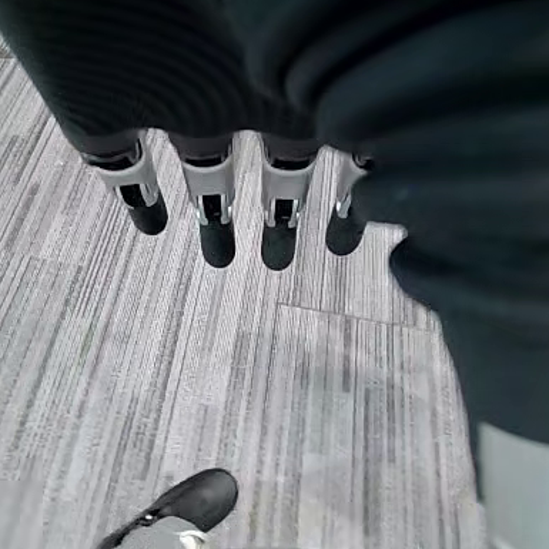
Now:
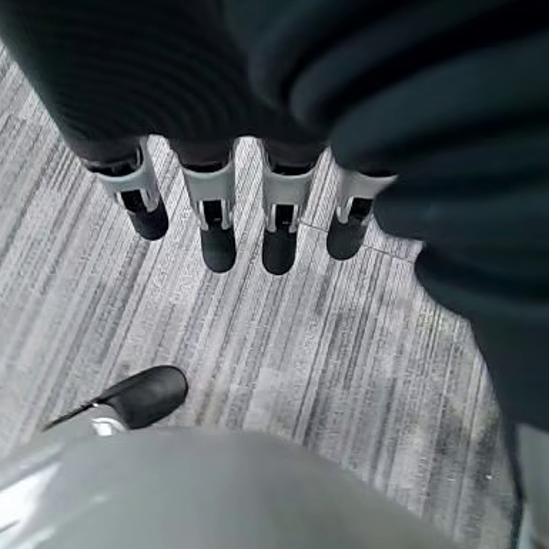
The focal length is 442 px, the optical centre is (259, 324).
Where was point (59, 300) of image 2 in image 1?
[95, 421]
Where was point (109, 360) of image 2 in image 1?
[152, 473]
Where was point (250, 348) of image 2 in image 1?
[288, 436]
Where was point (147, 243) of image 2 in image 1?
[173, 347]
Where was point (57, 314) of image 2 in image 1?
[96, 436]
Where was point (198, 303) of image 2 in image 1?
[230, 399]
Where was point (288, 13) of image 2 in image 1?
on the gripper
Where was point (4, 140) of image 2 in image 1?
[26, 279]
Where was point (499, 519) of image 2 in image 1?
out of view
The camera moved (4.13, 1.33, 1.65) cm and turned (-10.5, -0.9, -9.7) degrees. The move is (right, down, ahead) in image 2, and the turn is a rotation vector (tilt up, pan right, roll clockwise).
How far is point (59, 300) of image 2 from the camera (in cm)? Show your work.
Match in image 1: (95, 421)
Lens distortion: small
With the camera's turn undone = (95, 421) rotated by (10.5, 0.9, 9.7) degrees = (99, 311)
Parallax in x = 99 - 59 = 40 px
Pixels from centre = 99 - 259 = -160 px
Depth = (focal length · move right - pixels from centre · move ahead) / parallax = (442 · 4.13 - (-160) · 1.65) / 40 = (1825.46 - (-264)) / 40 = 2089.46 / 40 = 52.2 cm
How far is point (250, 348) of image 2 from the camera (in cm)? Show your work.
Match in image 1: (288, 436)
Lens distortion: small
With the camera's turn undone = (288, 436) rotated by (10.5, 0.9, 9.7) degrees = (282, 357)
Parallax in x = 282 - 250 = 32 px
Pixels from centre = 282 - 259 = 23 px
Depth = (focal length · move right - pixels from centre · move ahead) / parallax = (442 · 4.13 - 23 · 1.65) / 32 = (1825.46 - 37.95) / 32 = 1787.51 / 32 = 55.9 cm
